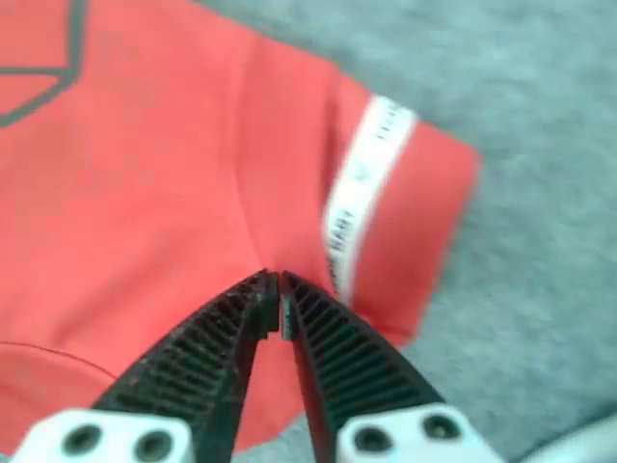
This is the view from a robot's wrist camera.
* **point x=602, y=218 distance from viewpoint:** 13 centimeters
* **deeper of point x=249, y=22 and point x=106, y=446:** Point x=249, y=22
* **point x=442, y=341 z-depth:** 16 centimeters
